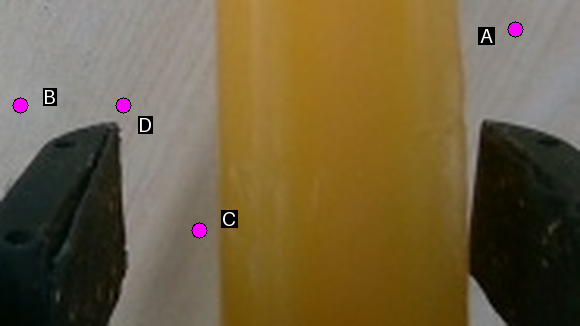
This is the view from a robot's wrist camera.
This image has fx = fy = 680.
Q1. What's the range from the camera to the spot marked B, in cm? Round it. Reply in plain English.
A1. Close to 15 cm.

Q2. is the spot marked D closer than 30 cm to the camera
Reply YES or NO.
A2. YES

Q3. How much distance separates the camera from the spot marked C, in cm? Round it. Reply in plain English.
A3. Depth: 15 cm.

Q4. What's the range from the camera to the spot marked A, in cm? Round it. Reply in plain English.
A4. Its depth is about 16 cm.

